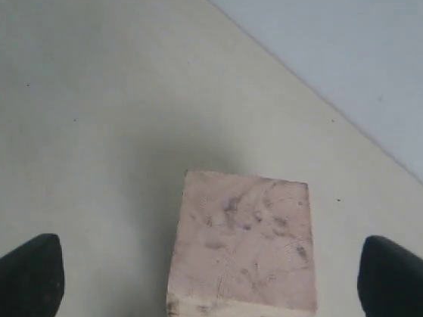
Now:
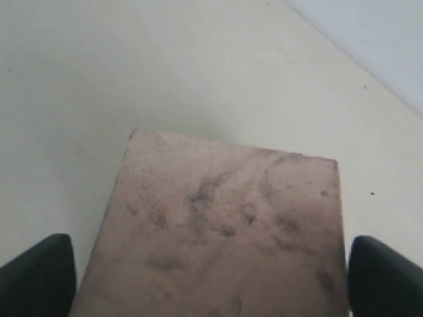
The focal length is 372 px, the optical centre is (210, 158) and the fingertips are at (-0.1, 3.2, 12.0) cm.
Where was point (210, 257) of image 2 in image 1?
[238, 241]
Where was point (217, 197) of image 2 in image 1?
[239, 208]
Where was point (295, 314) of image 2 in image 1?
[285, 269]
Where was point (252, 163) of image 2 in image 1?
[257, 187]
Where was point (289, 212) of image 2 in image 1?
[280, 215]
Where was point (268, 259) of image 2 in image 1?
[270, 241]
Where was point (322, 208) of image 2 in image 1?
[299, 212]
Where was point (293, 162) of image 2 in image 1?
[282, 185]
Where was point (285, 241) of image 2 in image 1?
[279, 231]
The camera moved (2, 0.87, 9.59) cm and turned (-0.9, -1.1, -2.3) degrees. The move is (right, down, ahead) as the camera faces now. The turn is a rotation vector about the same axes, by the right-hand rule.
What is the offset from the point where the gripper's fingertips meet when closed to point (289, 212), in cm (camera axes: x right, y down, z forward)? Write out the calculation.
Match in image 1: (280, 215)
Lens distortion: small
Corrected for the turn = (280, 215) rotated by (0.9, 1.1, 2.3) degrees = (285, 212)
Parallax in x = 285 - 289 = -4 px, too small to triangulate
Depth by eye ~ 11.8 cm
Right of the camera = (x - centre x) * depth / focal length = (289 - 210) * 11.8 / 372 = 2.5 cm
Down from the camera = (y - centre y) * depth / focal length = (212 - 158) * 11.8 / 372 = 1.7 cm
Offset = (right, down, depth) - fingertips = (2.5, 1.7, 11.8) - (-0.1, 3.2, 12.0) = (2.6, -1.5, -0.2) cm
Between the fingers? maybe
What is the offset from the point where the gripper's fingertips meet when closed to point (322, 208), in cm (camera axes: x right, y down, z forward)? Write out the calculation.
Match in image 1: (299, 212)
Lens distortion: too large to triangulate
Depth by eye ~ 11.9 cm
Right of the camera = (x - centre x) * depth / focal length = (322 - 210) * 11.9 / 372 = 3.6 cm
Down from the camera = (y - centre y) * depth / focal length = (208 - 158) * 11.9 / 372 = 1.6 cm
Offset = (right, down, depth) - fingertips = (3.6, 1.6, 11.9) - (-0.1, 3.2, 12.0) = (3.7, -1.6, -0.1) cm
Between the fingers? maybe
